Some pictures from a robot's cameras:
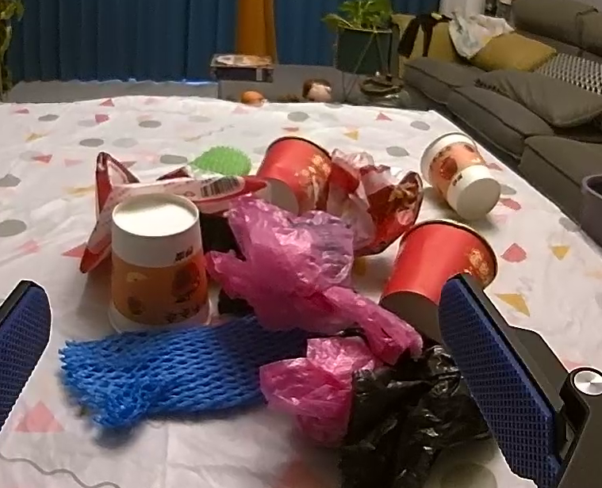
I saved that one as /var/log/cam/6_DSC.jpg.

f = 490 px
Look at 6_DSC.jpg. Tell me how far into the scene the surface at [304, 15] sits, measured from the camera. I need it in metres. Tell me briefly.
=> The surface at [304, 15] is at a depth of 3.072 metres.
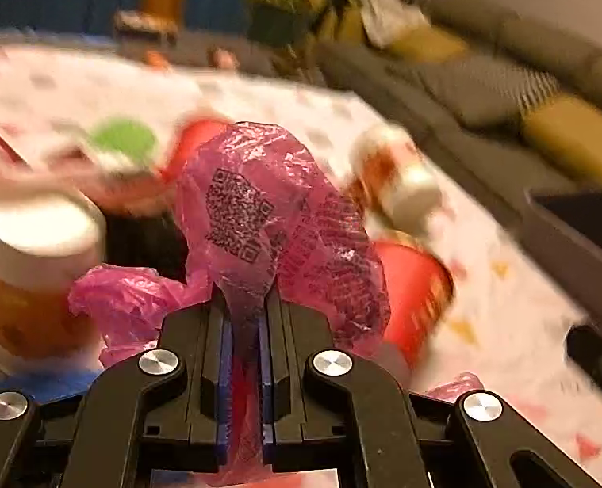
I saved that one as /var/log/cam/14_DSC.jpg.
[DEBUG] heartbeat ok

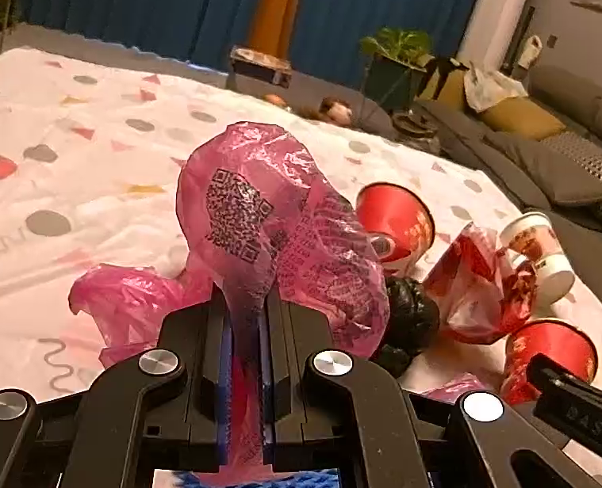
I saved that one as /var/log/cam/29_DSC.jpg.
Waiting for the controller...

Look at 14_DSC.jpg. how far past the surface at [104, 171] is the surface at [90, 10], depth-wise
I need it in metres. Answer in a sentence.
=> With the surface at [104, 171] set to zero depth, the surface at [90, 10] sits at 2.417 metres.
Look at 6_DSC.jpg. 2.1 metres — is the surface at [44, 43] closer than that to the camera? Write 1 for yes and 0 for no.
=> 0
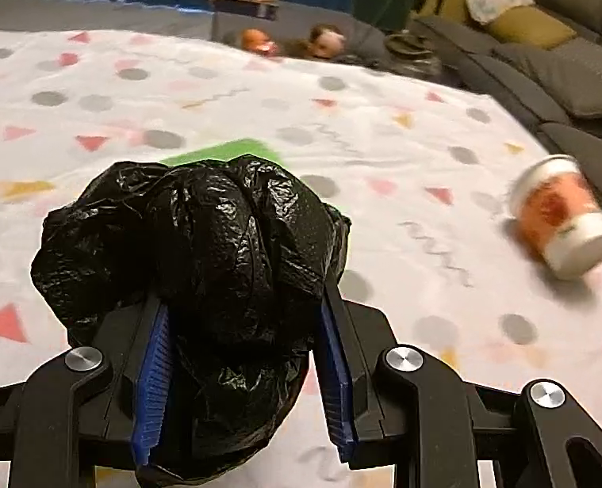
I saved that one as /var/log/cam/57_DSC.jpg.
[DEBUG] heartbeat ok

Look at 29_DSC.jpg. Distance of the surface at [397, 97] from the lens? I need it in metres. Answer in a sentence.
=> Seen from the camera, the surface at [397, 97] lies at a depth of 1.418 metres.
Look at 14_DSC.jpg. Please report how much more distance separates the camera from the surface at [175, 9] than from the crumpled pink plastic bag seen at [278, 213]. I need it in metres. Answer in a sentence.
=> How much farther the surface at [175, 9] is than the crumpled pink plastic bag seen at [278, 213] from the camera: 2.751 metres.
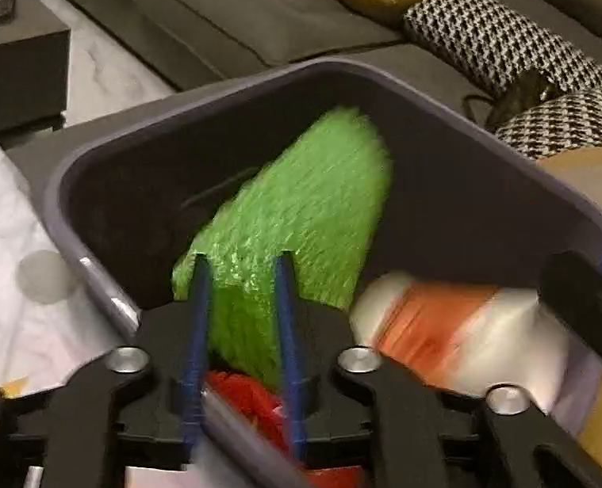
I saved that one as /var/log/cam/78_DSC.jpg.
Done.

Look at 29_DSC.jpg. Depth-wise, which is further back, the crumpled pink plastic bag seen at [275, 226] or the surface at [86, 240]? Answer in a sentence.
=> Comparing the surface at [86, 240] and the crumpled pink plastic bag seen at [275, 226], the more distant object is the surface at [86, 240].
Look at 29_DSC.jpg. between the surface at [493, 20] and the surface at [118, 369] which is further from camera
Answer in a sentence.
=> Out of the surface at [493, 20] and the surface at [118, 369], the one further from the camera is the surface at [493, 20].
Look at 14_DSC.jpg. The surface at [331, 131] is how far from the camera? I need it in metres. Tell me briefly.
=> The surface at [331, 131] sits 0.600 metres from the camera.
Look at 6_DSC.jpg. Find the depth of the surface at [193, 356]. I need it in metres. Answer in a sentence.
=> The estimated depth of the surface at [193, 356] from the camera is 0.276 metres.
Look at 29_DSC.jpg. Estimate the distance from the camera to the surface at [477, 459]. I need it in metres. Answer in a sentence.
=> Measured from the camera, the surface at [477, 459] is 0.063 metres away.
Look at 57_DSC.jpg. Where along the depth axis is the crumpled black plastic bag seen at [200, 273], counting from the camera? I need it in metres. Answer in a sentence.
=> The estimated depth of the crumpled black plastic bag seen at [200, 273] from the camera is 0.091 metres.
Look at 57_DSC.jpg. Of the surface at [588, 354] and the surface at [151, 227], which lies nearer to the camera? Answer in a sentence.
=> Of the surface at [588, 354] and the surface at [151, 227], the shallower in depth is the surface at [151, 227].
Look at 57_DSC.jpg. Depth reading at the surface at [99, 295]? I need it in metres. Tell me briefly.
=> The surface at [99, 295] sits 0.106 metres from the camera.
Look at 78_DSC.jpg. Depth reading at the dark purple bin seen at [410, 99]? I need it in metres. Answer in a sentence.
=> Measured from the camera, the dark purple bin seen at [410, 99] is 0.288 metres away.
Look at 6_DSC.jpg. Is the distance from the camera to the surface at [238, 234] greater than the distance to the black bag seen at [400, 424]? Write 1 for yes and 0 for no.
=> 1
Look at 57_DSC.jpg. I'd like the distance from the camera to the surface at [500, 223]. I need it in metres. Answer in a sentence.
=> The distance between the lens and the surface at [500, 223] is 0.375 metres.
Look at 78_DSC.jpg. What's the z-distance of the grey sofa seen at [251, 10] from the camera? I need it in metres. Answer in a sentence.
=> In camera coordinates, the grey sofa seen at [251, 10] has a depth of 1.092 metres.
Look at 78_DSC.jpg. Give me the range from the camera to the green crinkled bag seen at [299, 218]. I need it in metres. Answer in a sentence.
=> The green crinkled bag seen at [299, 218] has a depth from the camera of 0.142 metres.
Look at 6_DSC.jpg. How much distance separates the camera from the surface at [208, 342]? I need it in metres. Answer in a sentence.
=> Relative to the camera, the surface at [208, 342] sits at a depth of 0.290 metres.
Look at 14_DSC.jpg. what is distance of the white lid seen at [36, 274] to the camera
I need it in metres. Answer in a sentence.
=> The camera is separated from the white lid seen at [36, 274] by 0.177 metres.
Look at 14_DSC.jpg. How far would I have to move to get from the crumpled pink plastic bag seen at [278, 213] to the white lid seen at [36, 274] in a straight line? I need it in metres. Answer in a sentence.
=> Taking depth into account, the crumpled pink plastic bag seen at [278, 213] and the white lid seen at [36, 274] are 0.125 metres apart.
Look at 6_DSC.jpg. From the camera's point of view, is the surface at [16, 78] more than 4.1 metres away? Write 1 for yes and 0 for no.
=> 0
